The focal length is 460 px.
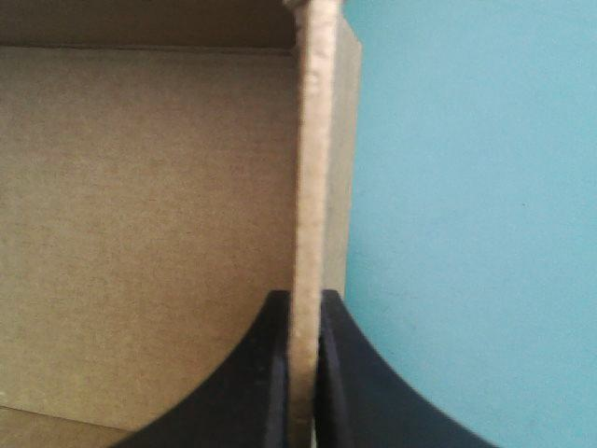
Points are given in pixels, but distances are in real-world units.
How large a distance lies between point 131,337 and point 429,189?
9.77 inches

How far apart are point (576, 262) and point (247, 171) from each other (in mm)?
272

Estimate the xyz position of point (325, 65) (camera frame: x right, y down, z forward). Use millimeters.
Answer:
(4, -22, 75)

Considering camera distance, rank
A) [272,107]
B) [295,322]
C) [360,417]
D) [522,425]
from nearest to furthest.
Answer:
1. [360,417]
2. [295,322]
3. [272,107]
4. [522,425]

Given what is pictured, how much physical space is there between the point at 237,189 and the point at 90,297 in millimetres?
70

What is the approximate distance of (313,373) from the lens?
0.090 meters

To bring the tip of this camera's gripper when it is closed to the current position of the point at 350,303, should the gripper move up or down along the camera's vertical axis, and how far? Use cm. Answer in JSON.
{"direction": "down", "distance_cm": 4.2}

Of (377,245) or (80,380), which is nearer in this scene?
(80,380)

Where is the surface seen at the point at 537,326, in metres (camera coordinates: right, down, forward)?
(0.165, 0.085, 0.319)

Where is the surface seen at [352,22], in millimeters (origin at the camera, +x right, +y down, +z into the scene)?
(47, -156, 402)

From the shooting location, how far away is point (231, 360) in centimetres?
8.4

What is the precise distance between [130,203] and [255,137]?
52mm

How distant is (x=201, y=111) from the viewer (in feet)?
0.527

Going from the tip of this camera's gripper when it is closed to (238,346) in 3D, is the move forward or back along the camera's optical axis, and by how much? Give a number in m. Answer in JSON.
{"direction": "back", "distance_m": 0.033}

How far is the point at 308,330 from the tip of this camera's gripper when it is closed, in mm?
34

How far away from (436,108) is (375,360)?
31.5cm

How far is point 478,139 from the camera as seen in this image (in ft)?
1.165

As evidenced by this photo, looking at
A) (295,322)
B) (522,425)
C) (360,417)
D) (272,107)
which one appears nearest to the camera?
(360,417)

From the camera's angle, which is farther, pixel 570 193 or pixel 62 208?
pixel 570 193

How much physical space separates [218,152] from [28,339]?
0.106m

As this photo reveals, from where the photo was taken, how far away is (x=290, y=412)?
8.9cm

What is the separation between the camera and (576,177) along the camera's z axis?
337mm

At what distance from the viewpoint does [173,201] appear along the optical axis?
0.548ft

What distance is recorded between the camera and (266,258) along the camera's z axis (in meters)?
0.168

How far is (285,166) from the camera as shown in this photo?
0.160 meters

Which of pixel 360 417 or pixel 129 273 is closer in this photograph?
pixel 360 417

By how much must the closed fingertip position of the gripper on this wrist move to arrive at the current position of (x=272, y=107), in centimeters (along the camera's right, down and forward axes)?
(-1.0, -6.4, 3.4)
